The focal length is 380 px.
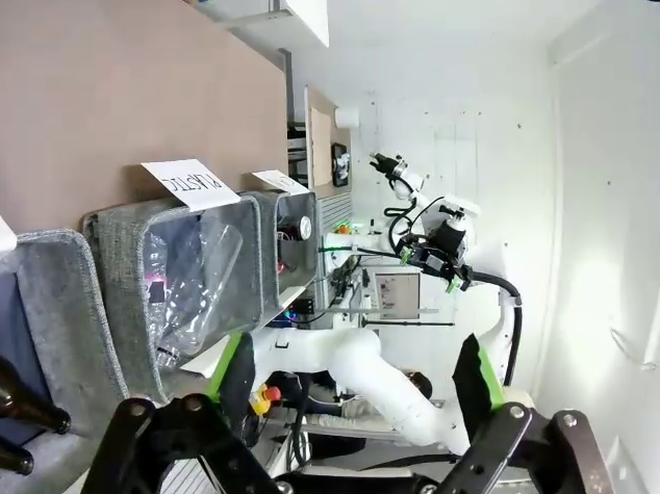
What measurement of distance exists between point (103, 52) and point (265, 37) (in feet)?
11.38

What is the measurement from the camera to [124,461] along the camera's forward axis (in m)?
0.07

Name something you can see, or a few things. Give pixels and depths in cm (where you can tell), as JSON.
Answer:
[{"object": "red can", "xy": [300, 226], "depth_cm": 88.8}, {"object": "CAN basket", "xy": [275, 206]}]

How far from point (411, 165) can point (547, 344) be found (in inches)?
87.95

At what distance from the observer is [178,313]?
53.1cm

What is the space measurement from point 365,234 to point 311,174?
2.009ft

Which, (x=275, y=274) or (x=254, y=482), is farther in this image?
(x=275, y=274)

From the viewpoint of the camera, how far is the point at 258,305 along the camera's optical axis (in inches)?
24.67

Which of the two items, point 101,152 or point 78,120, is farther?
point 101,152

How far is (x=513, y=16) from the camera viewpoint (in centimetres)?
258.8

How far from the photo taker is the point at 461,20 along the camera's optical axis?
9.338ft

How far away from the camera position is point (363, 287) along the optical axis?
2990 millimetres

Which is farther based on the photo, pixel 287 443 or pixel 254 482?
pixel 287 443

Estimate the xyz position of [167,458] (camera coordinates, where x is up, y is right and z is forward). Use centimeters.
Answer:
(-6.0, -4.7, 8.9)

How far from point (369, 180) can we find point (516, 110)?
157.8cm

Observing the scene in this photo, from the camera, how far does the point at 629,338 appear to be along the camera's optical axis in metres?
2.06

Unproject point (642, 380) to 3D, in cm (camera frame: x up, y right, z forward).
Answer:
(-90.4, 215.4, 182.7)

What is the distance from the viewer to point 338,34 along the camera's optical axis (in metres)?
3.30
